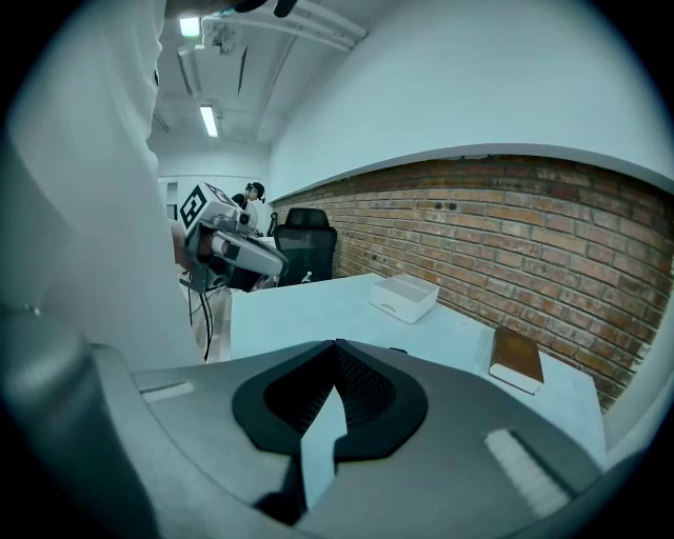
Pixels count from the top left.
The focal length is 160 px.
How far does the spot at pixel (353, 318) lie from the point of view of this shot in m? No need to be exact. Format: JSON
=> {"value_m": 0.5}
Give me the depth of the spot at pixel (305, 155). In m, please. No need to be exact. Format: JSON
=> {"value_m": 1.6}
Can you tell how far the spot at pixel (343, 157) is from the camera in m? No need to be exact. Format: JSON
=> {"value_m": 1.0}
